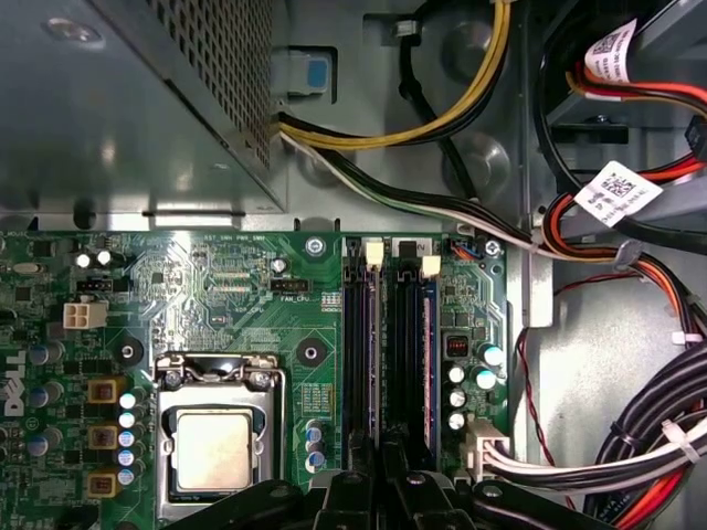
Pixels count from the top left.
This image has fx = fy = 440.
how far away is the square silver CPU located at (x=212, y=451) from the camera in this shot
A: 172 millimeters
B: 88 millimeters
A
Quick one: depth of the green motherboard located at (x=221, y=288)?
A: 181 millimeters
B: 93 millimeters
A
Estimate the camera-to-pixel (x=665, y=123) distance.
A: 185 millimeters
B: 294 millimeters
A
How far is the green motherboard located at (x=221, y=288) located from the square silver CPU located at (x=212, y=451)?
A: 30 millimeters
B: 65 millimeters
B
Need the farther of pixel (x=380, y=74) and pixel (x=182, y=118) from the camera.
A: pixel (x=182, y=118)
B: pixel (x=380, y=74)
B
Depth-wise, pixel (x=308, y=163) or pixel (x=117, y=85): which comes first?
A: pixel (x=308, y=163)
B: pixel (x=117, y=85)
B
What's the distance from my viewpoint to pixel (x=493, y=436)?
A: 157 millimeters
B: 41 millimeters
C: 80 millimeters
A
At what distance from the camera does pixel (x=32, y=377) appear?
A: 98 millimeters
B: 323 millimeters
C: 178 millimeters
C
